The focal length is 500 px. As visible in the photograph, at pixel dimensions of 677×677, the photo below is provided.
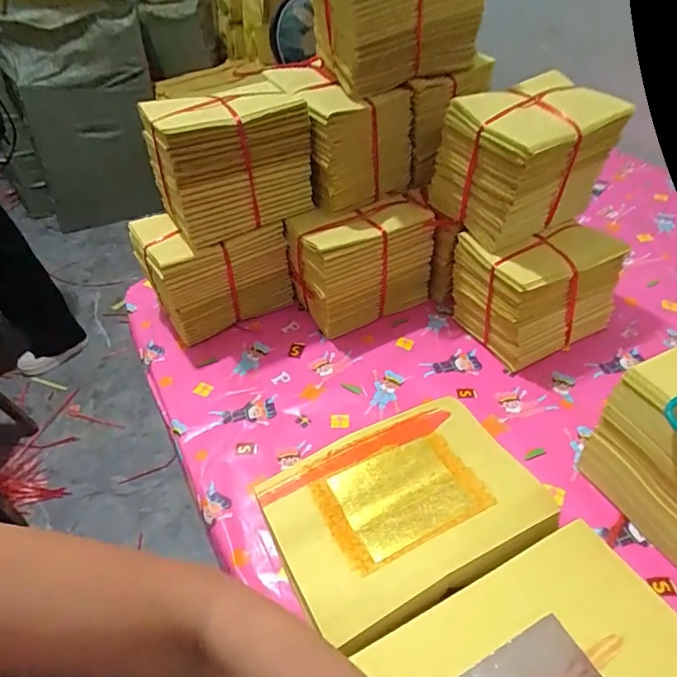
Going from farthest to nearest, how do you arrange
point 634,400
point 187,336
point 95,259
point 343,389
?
point 95,259, point 187,336, point 343,389, point 634,400

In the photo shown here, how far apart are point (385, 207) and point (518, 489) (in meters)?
0.37

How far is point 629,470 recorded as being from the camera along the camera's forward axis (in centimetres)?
45.4

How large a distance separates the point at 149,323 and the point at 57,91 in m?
2.05

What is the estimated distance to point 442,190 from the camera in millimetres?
611

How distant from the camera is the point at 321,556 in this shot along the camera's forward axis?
412 mm

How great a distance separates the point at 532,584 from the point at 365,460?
0.17 meters

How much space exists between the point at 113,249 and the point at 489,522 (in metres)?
2.09

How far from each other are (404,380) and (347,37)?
0.38 meters

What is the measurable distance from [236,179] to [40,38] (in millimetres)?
2329

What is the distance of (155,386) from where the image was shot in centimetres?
62.4

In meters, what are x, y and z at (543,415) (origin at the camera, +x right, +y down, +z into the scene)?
(0.228, 0.086, 0.555)

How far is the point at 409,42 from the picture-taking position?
1.798ft

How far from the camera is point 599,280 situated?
590mm

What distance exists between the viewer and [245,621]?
273 millimetres

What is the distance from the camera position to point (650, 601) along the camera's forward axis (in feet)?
1.28

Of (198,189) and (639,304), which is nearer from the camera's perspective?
(198,189)

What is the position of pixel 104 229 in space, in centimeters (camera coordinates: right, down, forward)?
(-101.8, -47.2, 217.0)

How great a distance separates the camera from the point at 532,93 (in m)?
0.55

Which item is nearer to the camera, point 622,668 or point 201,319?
point 622,668

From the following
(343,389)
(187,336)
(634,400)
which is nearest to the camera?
(634,400)

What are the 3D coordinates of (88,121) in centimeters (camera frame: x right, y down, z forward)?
(-107.2, -93.0, 214.1)

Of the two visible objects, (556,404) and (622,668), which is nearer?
(622,668)
